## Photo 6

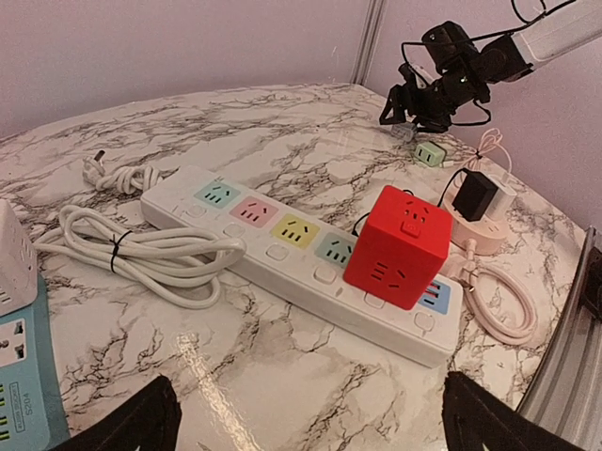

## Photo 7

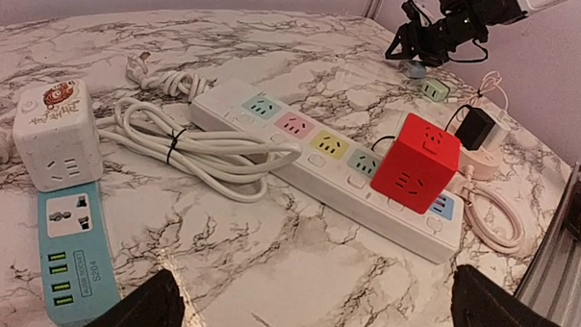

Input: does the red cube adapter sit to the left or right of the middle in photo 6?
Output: right
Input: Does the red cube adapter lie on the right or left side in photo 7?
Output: right
